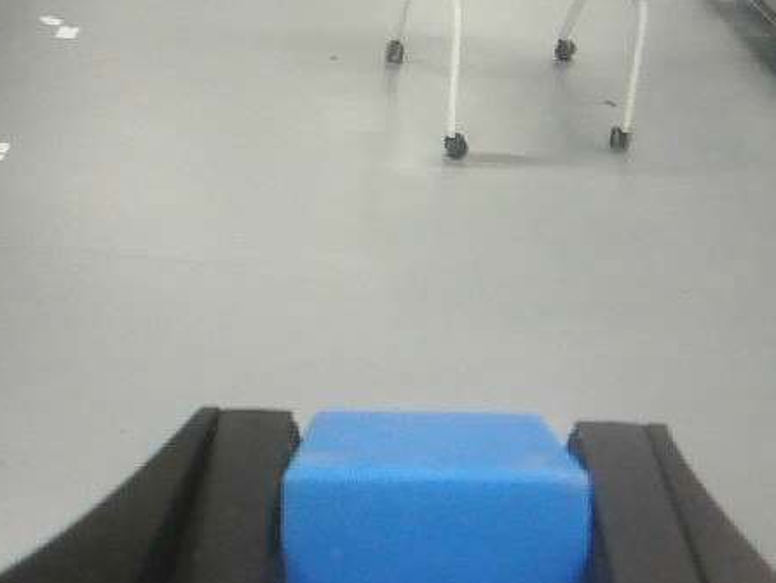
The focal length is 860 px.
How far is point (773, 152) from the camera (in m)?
2.18
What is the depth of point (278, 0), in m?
2.89
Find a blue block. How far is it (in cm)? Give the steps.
Pixel: (436, 582)
Edge pixels: (286, 579), (584, 581)
Size in pixels = sqrt((584 - 286)^2 + (581 - 579)^2) = 298 px
True size: about 3.5 cm
Distance from the camera = focal length * true size / size in pixels = 860 * 3.5 / 298 = 10.1 cm
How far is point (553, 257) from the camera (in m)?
1.78
